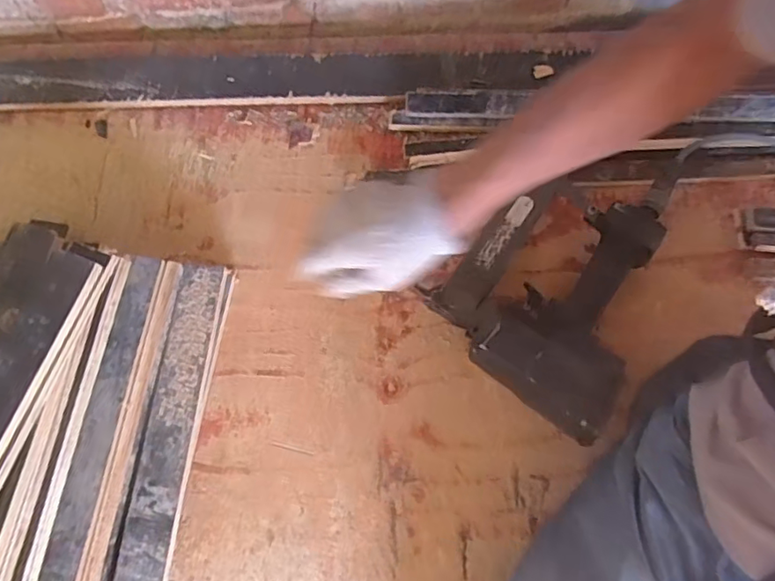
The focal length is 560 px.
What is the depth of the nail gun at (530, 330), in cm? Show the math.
Endpoints: (555, 184), (555, 426)
Physical span ≈ 27.6 cm
Apparent span = 426 − 184 = 242 px
Distance from the camera = focal length × physical span ÷ apparent span = 560 × 27.6 ÷ 242 = 63.9 cm
